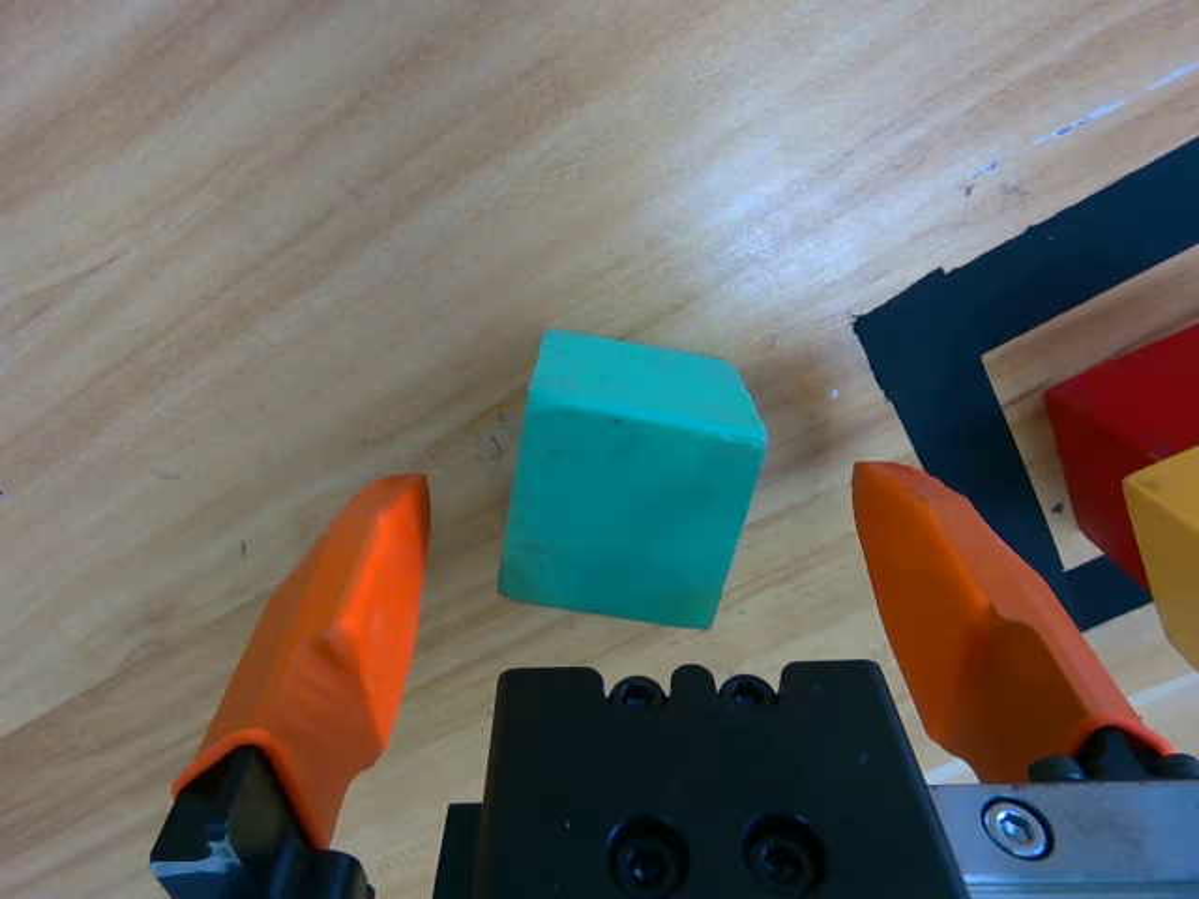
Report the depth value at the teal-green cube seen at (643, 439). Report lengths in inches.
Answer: 4.7 inches or so.
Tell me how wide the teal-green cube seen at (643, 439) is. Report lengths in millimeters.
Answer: About 39 millimeters.
